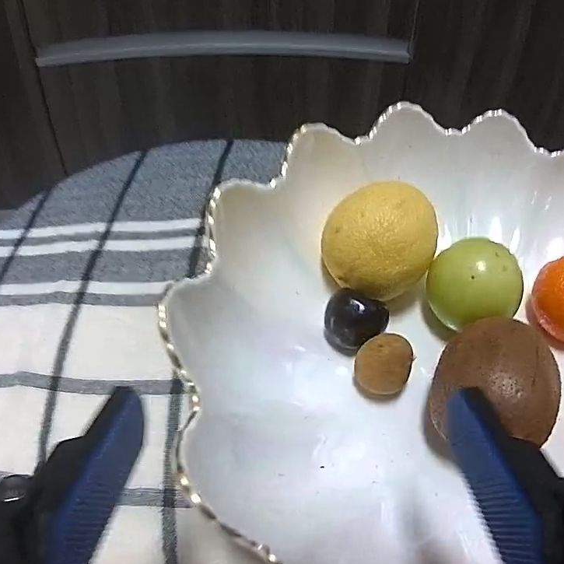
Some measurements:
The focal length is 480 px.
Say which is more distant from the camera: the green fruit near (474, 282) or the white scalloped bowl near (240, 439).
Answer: The green fruit.
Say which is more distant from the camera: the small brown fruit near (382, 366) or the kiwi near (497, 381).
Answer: The small brown fruit.
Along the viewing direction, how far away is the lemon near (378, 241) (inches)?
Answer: About 8.3 in.
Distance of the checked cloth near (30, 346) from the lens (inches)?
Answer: About 8.8 in.
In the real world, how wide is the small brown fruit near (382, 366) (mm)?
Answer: About 25 mm.
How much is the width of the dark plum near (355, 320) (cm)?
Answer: About 2.9 cm.
